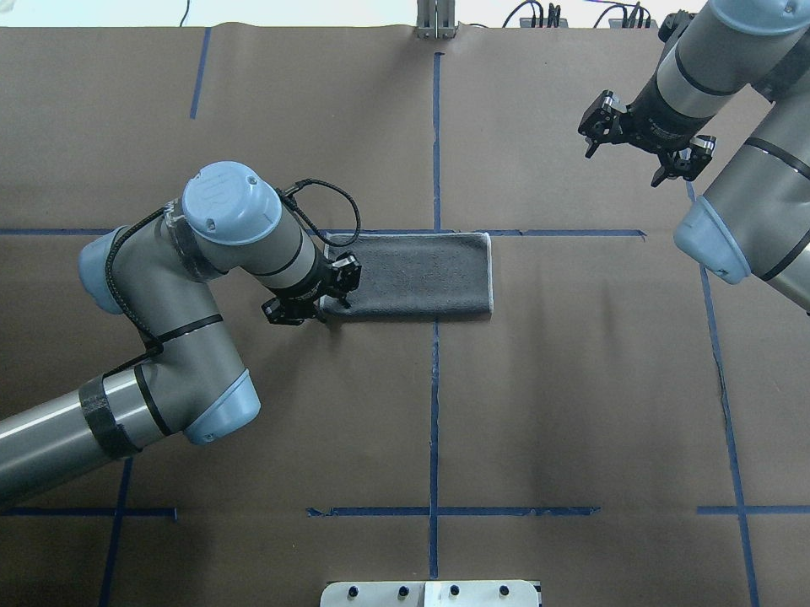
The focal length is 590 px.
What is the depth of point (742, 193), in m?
0.496
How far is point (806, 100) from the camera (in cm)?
47.7
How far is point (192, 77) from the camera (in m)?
0.992
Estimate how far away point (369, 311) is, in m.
0.841
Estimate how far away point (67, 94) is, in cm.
98.0
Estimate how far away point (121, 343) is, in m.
0.828
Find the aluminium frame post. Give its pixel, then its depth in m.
(436, 18), 0.991 m
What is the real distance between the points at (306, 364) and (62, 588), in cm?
39.0
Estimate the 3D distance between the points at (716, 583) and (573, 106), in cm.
73.1
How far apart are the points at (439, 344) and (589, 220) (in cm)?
30.3
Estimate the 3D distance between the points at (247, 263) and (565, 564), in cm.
52.4
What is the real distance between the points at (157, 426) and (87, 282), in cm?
14.7
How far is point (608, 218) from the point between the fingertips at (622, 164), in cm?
15.5
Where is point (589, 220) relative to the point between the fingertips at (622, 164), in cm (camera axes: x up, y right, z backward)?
-5.1, -0.7, -14.7
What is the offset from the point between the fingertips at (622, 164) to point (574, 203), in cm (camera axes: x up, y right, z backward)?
-2.2, -2.7, -16.3
